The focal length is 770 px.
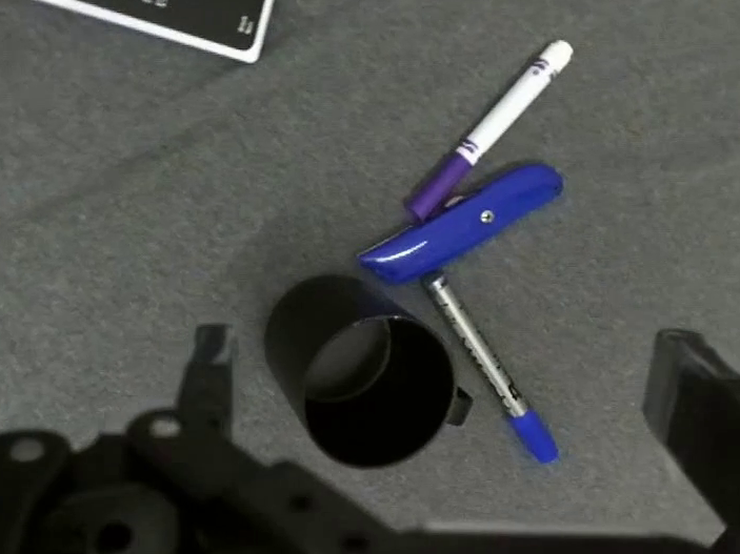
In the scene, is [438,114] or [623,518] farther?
[623,518]

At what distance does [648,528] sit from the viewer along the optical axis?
624mm

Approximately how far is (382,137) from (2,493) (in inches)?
15.59

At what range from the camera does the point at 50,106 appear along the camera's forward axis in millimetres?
400

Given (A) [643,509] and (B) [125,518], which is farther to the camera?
(A) [643,509]

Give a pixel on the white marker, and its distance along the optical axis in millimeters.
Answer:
(511, 113), 483 millimeters

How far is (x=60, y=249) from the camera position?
41.9cm

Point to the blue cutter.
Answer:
(475,228)

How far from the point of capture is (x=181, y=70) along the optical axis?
0.420 m

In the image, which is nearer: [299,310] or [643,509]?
[299,310]

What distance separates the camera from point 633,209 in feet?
1.798

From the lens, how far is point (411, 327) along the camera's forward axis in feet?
1.408

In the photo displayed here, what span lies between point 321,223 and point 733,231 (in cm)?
31.3

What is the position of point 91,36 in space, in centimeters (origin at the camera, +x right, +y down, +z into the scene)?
(-14.8, -12.8, 39.9)

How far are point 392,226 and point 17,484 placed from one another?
39.9cm

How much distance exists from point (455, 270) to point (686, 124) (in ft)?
0.632

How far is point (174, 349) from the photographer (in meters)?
0.456

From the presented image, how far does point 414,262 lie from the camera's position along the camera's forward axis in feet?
1.569

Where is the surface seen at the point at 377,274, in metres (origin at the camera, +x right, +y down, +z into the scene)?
(0.004, -0.001, 0.481)
